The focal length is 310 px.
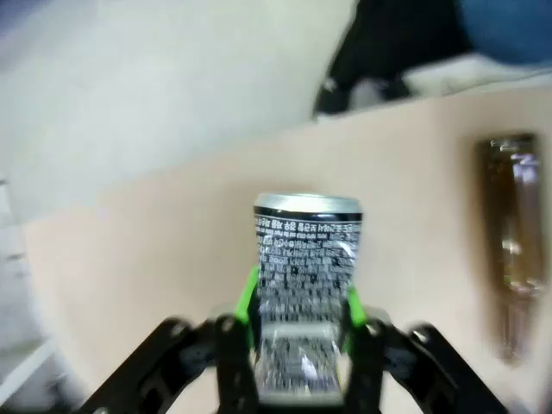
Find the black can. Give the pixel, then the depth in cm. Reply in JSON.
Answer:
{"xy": [307, 250], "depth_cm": 11.7}

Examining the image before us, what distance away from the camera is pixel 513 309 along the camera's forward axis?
7.10 inches

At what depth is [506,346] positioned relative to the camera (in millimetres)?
189

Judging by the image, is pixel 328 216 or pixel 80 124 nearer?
pixel 328 216

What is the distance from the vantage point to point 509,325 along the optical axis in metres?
0.184

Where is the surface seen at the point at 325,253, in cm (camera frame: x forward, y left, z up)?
(11.7, -1.6, -1.2)

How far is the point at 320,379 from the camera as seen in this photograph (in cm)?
11.4

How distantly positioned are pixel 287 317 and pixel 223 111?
0.835m

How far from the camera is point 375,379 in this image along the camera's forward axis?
0.268 ft

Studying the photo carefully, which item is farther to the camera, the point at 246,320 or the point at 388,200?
the point at 388,200

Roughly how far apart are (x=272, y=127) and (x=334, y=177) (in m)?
0.764

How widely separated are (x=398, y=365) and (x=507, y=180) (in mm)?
139

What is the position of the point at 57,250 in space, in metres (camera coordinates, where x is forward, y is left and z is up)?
(0.152, 0.134, -0.017)

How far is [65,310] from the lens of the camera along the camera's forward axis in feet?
0.520

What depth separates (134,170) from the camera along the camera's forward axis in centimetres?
86.0

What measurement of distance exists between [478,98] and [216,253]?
183 millimetres

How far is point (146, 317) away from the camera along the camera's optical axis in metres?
0.162

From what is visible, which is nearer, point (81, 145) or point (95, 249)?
point (95, 249)
